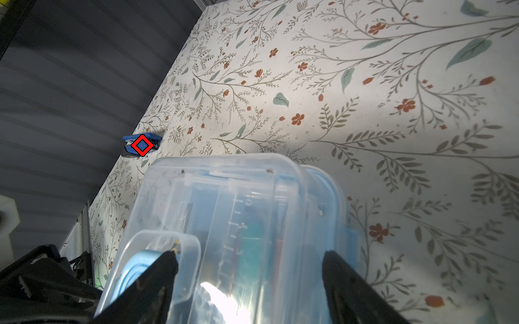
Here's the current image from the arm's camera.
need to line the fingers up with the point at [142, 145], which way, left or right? left
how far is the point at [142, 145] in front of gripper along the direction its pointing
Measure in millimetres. 345
